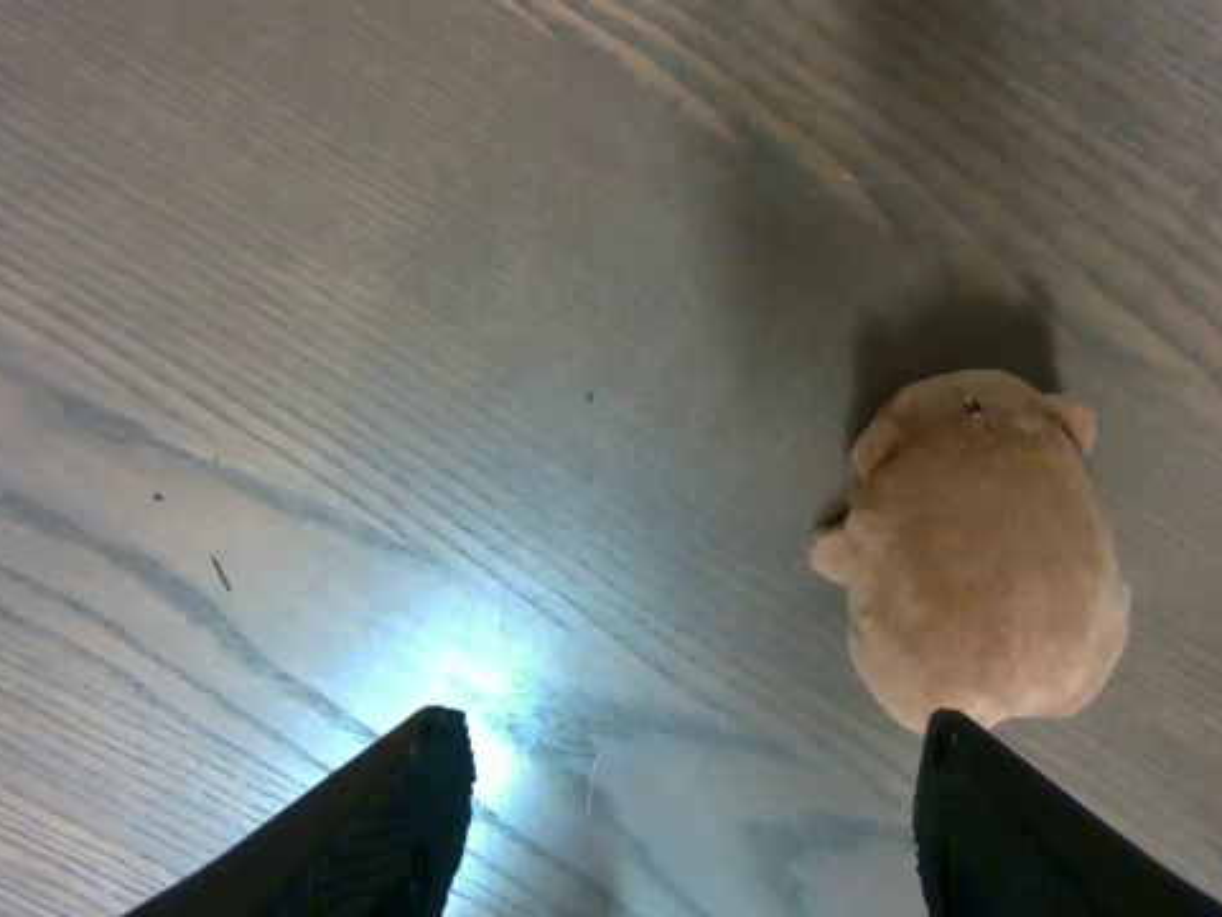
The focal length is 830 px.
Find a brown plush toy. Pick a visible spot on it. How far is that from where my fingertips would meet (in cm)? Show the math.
Where the fingertips would meet: pixel (673, 752), depth ≈ 9.5 cm
Brown plush toy: pixel (966, 551), depth ≈ 22.0 cm
Ahead = object depth - fingertip depth = 22.0 - 9.5 = 12.5 cm
Right of the fingertips ≈ 7.7 cm
Down from the fingertips ≈ -0.9 cm
Straight-line distance = √(ahead² + right² + down²) = √(12.5² + 7.7² + (-0.9)²) = 14.7 cm
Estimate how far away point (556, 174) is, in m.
0.29
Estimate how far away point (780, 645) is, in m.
0.30
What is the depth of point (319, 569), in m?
0.29
